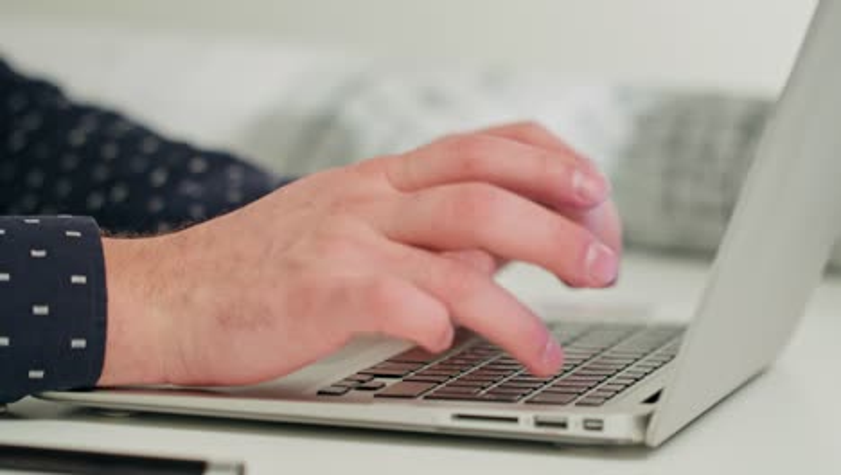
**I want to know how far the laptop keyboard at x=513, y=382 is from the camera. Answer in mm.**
836

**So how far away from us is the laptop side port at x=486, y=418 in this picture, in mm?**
785

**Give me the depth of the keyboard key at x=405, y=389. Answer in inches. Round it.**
33

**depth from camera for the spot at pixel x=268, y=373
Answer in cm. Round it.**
83

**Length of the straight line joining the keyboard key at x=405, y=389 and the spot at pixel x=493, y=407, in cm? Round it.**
5

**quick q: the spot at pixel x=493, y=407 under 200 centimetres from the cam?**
Yes.

